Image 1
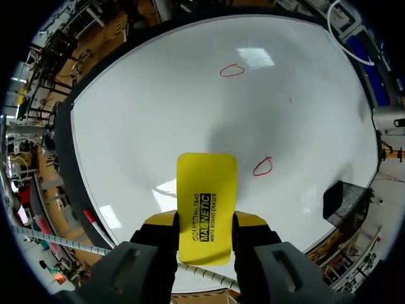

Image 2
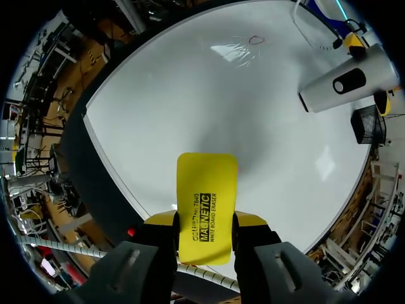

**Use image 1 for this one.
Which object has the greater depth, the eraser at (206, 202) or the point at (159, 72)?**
The more distant is the point at (159, 72).

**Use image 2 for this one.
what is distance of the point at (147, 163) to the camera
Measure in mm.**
Maybe 191 millimetres.

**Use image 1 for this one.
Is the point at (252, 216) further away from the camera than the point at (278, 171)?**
no

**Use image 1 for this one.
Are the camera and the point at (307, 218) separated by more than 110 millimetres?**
yes

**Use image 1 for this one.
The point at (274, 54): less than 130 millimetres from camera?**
no

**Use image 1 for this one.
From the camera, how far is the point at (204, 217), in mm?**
92 millimetres.

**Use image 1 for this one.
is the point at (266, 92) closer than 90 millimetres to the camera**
no

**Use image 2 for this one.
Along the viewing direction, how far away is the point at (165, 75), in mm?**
Maybe 188 millimetres.

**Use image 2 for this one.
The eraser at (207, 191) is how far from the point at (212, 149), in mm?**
~98 millimetres

